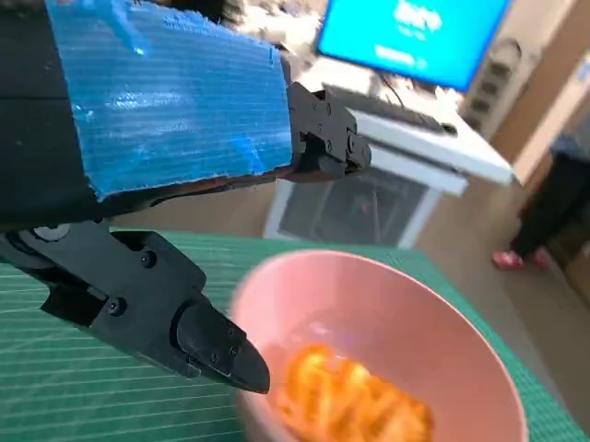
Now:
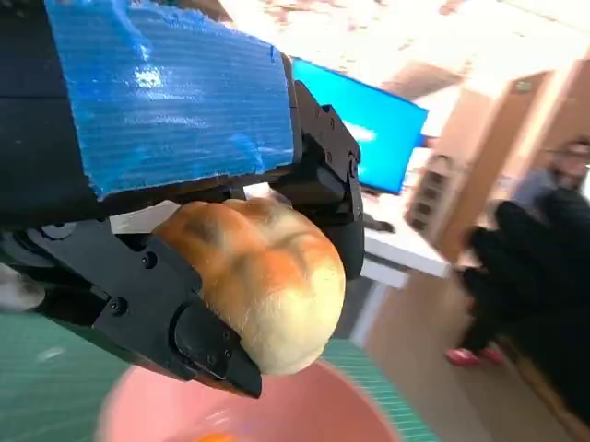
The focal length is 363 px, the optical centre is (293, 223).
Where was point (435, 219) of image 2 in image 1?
[493, 117]
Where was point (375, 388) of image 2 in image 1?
[446, 297]
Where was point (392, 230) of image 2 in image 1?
[454, 132]
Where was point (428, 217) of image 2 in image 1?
[483, 115]
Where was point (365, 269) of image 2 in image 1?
[419, 175]
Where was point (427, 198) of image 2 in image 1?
[484, 93]
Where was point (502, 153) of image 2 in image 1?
[589, 33]
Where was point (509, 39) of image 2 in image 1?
out of view
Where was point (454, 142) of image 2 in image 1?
[525, 23]
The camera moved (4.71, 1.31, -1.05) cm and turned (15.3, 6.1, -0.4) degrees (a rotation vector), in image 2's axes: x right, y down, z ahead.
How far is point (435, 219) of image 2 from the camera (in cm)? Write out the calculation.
Same point in image 1: (493, 117)
Lens distortion: small
Corrected for the turn = (493, 117) rotated by (-15.3, -6.1, 0.4) degrees = (439, 221)
Parallax in x = 439 - 435 = 4 px, too small to triangulate
Estimated depth ≈ 447.5 cm
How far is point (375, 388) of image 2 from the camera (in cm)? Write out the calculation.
Same point in image 1: (446, 297)
Lens distortion: small
Corrected for the turn = (446, 297) rotated by (-15.3, -6.1, 0.4) degrees = (413, 402)
Parallax in x = 413 - 375 = 38 px
Pixels from centre = 413 - 293 = 120 px
Depth = (focal length * move right - pixels from centre * move ahead) / parallax = (363 * 4.71 - 120 * (-1.05)) / 38 = (1709.73 - (-126)) / 38 = 1835.73 / 38 = 48.3 cm
